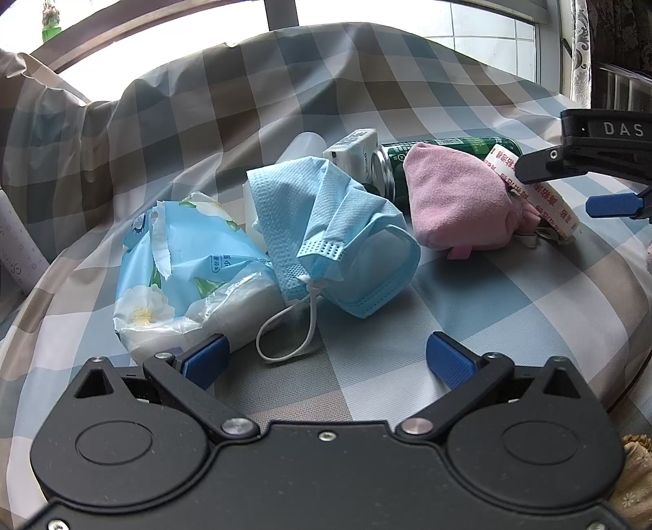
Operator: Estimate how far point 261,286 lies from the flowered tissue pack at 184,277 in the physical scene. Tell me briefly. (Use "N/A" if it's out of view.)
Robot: Roughly 40 millimeters in a straight line.
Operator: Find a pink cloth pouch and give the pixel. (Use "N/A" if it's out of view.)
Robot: 456,199
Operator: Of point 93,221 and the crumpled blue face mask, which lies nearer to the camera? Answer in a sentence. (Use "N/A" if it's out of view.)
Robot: The crumpled blue face mask is closest.
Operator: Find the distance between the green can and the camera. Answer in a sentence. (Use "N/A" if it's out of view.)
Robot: I'd estimate 225 millimeters.
